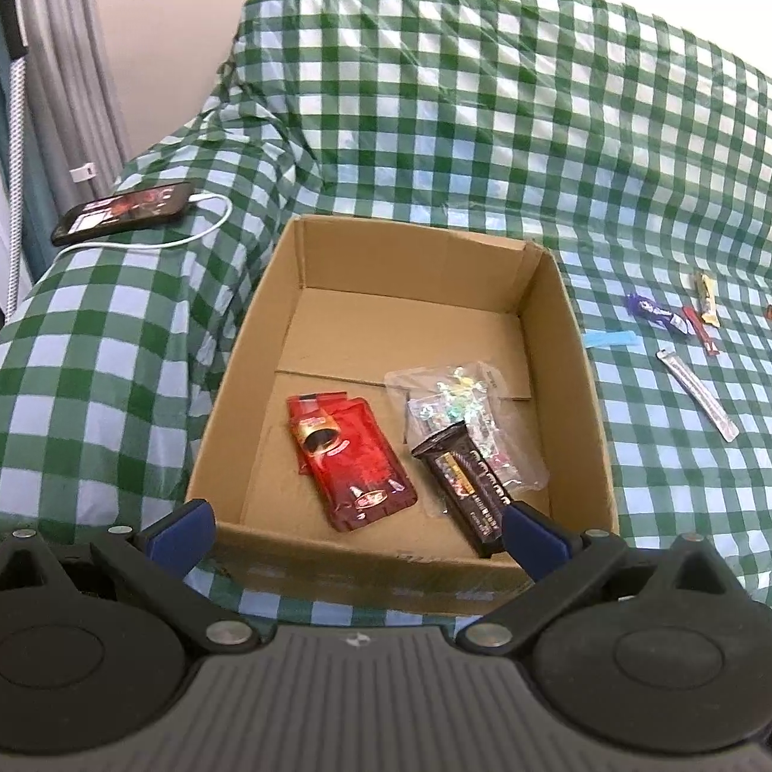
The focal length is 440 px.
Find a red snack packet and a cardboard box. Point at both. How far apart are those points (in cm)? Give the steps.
Red snack packet: pixel (358, 472), depth: about 37.3 cm
Cardboard box: pixel (354, 301), depth: about 51.8 cm
Difference across the image: about 17.9 cm
Depth difference = 51.8 - 37.3 = 14.5 cm
Straight-line distance = sqrt(difference across the image^2 + depth difference^2) = sqrt(17.9^2 + 14.5^2) = 23.0 cm
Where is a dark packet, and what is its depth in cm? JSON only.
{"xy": [477, 499], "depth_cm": 34.9}
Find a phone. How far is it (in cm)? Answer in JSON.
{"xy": [133, 210], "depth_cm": 38.9}
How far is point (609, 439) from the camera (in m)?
0.444
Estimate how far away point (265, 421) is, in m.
0.415
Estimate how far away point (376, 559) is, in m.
0.247
